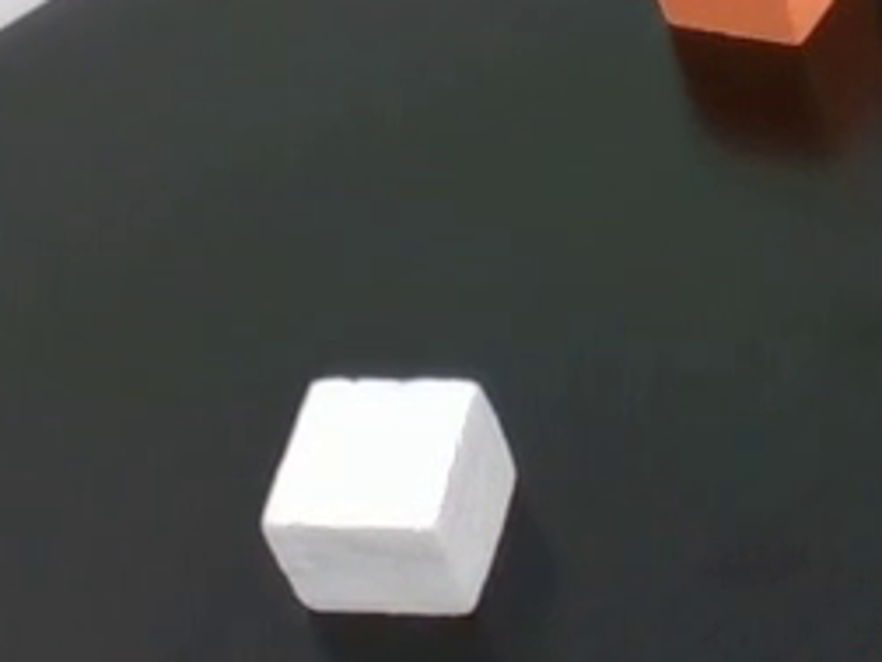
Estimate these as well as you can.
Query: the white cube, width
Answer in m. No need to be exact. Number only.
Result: 0.05
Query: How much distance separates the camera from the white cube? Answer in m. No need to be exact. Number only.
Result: 0.38
